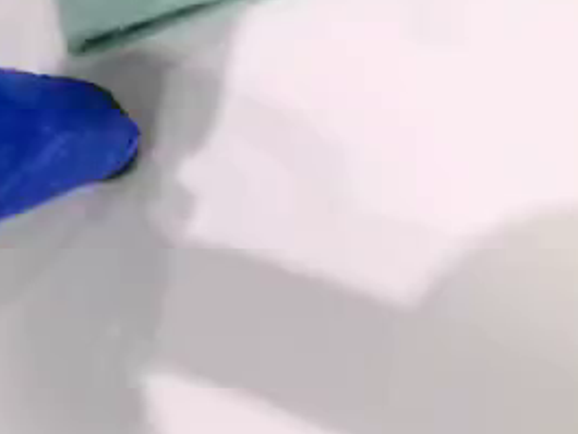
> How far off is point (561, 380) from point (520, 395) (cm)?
0.4 cm
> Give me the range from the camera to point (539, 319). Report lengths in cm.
9.5 cm
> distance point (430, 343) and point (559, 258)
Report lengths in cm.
1.6 cm
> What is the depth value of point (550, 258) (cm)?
9.4 cm
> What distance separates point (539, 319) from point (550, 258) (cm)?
0.7 cm
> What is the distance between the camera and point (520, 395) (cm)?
9.6 cm
